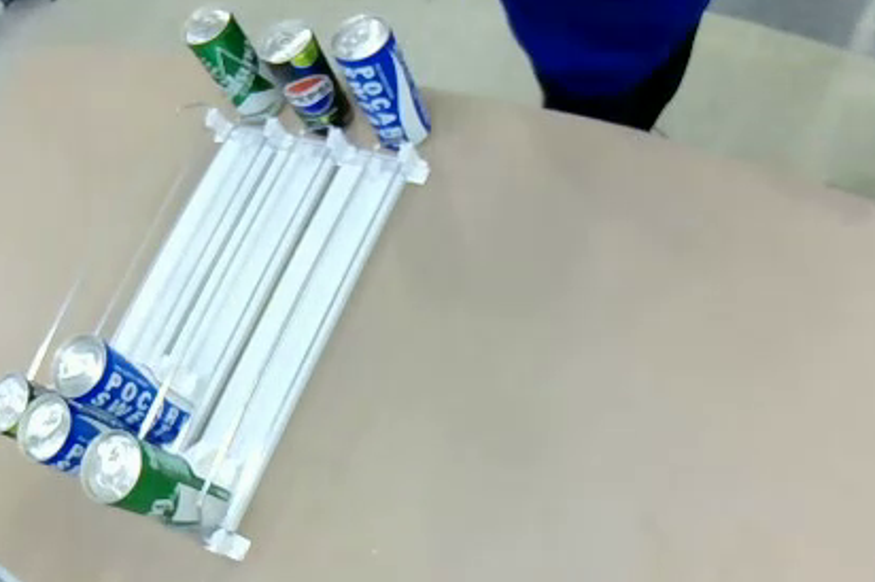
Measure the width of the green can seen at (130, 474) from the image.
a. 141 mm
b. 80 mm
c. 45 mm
c
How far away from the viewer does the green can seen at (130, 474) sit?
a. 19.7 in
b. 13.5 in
a
